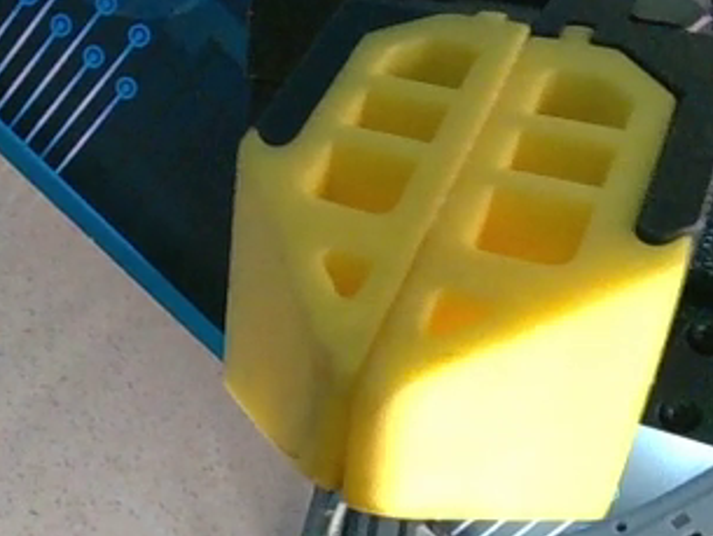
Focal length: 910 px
Give me the depth of the point at (445, 488). Measure in meters.
0.091 m

Where along the depth axis is the point at (585, 181), counting from the camera, in meters?
0.106 m

What's the camera depth reading for the point at (608, 167), in meters?
0.105 m

